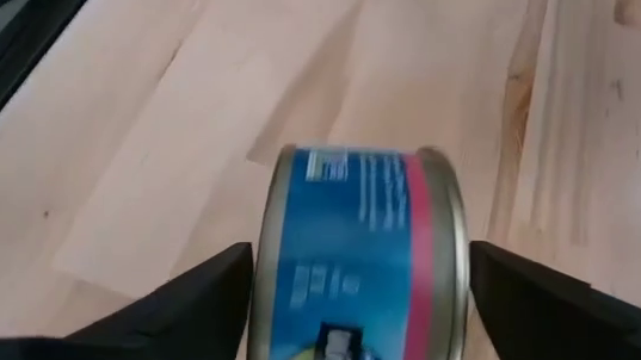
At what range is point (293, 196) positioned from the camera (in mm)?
92

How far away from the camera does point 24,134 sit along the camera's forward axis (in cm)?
16.3

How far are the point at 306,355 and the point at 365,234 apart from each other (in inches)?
1.15

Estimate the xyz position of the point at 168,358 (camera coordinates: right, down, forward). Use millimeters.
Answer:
(-24, 28, 61)

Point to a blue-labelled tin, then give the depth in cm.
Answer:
(361, 268), 8.5 cm

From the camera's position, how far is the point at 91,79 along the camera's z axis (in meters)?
0.176

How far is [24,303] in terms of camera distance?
141 mm

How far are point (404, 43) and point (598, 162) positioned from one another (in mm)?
120

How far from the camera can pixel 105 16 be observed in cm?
18.8

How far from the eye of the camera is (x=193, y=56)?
18.7 centimetres

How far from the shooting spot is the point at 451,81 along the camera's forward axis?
203 millimetres

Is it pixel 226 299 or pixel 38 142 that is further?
pixel 38 142

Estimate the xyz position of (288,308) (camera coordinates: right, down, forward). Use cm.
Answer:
(-0.7, 2.8, 8.3)

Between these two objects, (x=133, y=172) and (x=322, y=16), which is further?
(x=322, y=16)

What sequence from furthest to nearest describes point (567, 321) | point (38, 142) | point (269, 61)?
point (269, 61), point (38, 142), point (567, 321)

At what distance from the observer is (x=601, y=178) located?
0.637 feet

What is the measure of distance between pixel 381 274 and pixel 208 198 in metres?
0.100

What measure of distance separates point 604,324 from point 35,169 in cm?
19.1
